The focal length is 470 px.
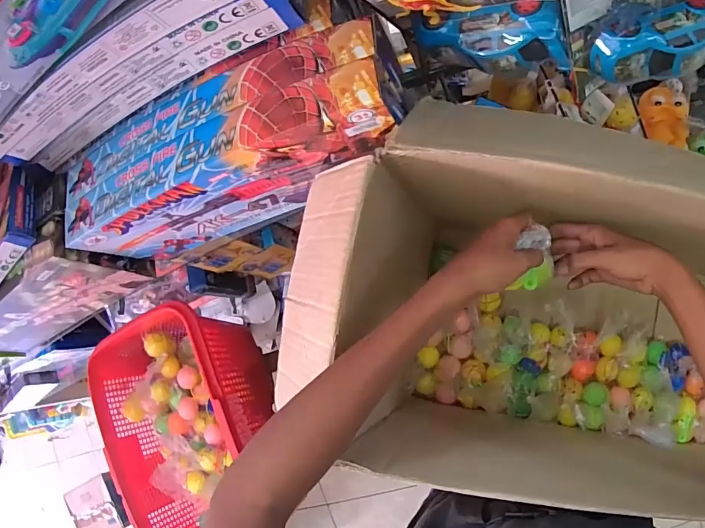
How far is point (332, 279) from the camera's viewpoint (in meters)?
0.408

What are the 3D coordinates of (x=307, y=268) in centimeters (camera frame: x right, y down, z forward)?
(-4.6, 0.4, 47.2)

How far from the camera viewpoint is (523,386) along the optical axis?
631 millimetres

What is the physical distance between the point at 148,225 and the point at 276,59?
243 mm

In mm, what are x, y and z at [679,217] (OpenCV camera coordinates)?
(279, -51, 338)

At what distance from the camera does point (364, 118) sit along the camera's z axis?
406mm

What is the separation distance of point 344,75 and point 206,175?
6.47 inches

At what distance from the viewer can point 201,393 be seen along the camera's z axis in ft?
2.393

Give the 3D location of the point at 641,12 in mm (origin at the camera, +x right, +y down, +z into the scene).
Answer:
(233, -244, 323)

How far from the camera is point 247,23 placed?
39.1cm

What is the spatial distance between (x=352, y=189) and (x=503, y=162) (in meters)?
0.131

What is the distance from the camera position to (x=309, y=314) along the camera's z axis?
0.442m

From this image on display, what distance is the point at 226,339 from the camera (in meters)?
0.690

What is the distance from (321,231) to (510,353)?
0.357 metres

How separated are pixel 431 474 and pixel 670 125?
72.4 cm

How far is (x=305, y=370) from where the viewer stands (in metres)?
0.440

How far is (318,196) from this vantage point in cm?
49.0
